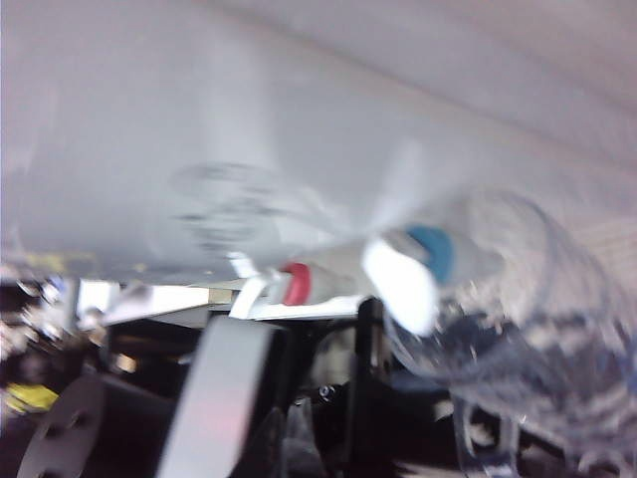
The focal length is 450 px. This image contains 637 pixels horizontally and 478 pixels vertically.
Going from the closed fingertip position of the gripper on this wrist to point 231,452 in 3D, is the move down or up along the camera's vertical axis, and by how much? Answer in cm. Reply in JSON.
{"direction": "down", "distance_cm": 2.3}

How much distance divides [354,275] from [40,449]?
178 millimetres

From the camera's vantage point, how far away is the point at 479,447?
17.0 centimetres

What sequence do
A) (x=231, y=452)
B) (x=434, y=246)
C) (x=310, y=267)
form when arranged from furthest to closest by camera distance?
(x=310, y=267)
(x=434, y=246)
(x=231, y=452)

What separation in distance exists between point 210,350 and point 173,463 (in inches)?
1.31

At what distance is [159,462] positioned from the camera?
0.128m

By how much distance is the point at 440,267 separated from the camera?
0.164 m

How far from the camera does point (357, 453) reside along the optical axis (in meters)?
0.181

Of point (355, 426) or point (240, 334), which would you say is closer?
point (240, 334)

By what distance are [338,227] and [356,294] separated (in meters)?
0.152

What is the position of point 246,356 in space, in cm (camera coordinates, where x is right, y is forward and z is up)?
(-2.5, 14.4, -3.8)

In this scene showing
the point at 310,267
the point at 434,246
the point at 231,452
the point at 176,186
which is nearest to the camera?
the point at 176,186

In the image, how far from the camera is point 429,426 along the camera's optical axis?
18.1 centimetres

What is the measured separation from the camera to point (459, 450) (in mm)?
171

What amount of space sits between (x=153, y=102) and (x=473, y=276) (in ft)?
0.461

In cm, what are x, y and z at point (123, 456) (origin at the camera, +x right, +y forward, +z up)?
(-8.0, 18.2, -8.8)

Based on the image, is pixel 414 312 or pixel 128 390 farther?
pixel 128 390

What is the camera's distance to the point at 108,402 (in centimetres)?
19.3

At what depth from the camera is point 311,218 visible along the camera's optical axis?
0.127 metres

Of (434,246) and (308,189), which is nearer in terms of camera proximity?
(308,189)

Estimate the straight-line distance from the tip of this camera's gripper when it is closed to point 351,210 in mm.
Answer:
57

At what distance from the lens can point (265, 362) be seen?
0.144m

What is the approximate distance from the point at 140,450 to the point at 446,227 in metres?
0.153

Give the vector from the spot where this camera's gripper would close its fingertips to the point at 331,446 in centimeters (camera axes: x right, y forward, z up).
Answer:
(1.2, 9.5, -5.0)

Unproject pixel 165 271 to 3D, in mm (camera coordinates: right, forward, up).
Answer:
(-68, 195, -15)

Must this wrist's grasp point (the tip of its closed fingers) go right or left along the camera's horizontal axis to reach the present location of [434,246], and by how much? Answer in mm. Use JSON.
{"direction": "right", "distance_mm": 49}

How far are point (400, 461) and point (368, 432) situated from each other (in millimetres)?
16
